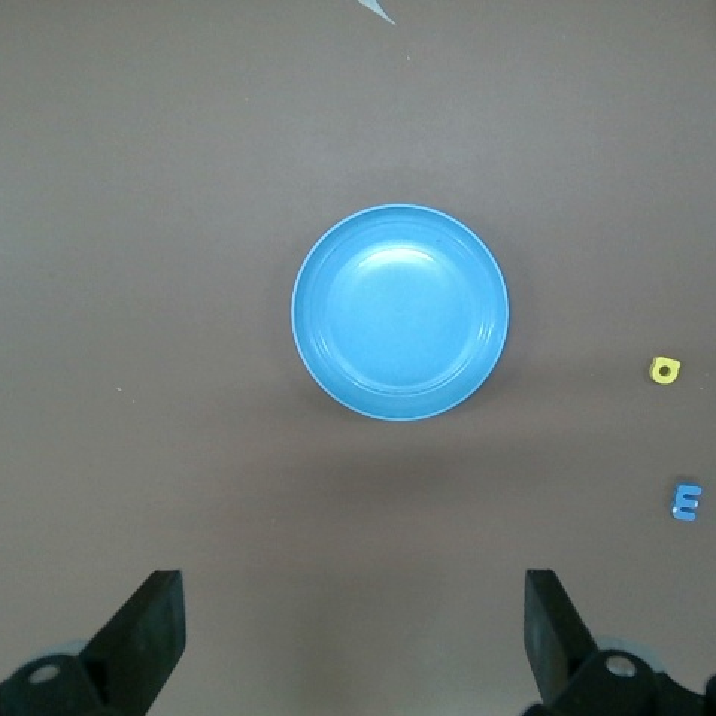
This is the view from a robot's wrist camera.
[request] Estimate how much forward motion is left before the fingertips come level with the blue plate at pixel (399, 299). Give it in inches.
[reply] 15.3 in in the pointing direction.
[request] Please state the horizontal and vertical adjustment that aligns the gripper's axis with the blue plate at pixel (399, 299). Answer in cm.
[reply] Move 1.6 cm to the right and 9.0 cm up.
